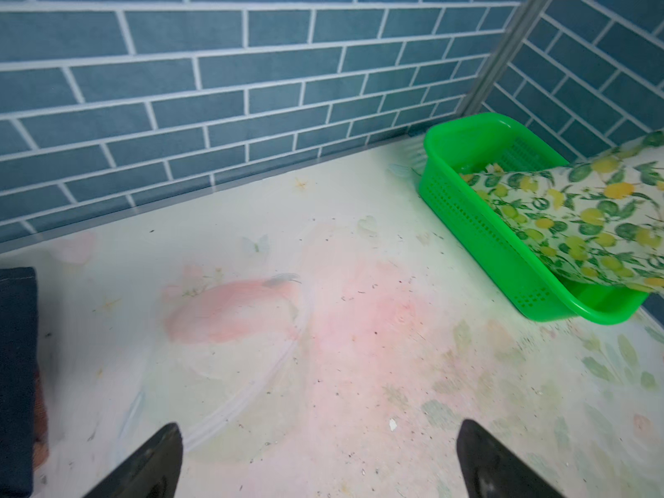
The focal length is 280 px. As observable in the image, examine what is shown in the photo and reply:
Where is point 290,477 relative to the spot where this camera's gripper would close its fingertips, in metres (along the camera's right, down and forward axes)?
(-0.038, 0.167, 0.186)

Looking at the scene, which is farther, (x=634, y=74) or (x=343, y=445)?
(x=634, y=74)

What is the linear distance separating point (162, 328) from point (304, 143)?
14.74 inches

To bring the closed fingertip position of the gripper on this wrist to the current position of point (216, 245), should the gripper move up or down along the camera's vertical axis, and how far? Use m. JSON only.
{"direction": "up", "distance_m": 0.060}

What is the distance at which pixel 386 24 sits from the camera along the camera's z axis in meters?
0.45

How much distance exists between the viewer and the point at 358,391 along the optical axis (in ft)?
1.11

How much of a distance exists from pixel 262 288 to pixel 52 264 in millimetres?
257

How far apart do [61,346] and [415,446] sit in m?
0.41

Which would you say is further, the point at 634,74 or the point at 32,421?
the point at 634,74

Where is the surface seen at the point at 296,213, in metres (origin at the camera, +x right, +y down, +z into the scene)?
(-0.060, -0.052, 0.464)

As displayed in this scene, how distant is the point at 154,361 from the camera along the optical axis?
300 millimetres

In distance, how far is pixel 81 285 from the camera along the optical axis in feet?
1.06

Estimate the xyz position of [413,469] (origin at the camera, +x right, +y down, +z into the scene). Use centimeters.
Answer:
(9.3, 23.6, 31.0)

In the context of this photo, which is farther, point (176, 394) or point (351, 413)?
point (351, 413)

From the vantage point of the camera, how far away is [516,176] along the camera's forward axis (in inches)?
17.16

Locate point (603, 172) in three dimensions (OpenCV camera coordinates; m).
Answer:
(0.323, -0.084, 0.355)

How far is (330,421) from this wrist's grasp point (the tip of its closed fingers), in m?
0.26

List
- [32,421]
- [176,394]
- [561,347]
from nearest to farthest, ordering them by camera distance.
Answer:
[32,421], [176,394], [561,347]

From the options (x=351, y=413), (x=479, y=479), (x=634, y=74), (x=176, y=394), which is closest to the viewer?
(x=479, y=479)

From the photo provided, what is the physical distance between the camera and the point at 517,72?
0.63 meters

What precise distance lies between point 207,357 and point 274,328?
84mm

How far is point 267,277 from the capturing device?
1.277 feet

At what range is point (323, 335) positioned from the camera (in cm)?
36.5

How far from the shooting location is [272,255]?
1.349 feet

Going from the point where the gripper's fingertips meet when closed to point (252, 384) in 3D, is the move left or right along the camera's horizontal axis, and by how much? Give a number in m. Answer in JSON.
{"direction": "left", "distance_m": 0.088}

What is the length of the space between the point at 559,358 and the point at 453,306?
178mm

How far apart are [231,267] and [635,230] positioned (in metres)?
0.49
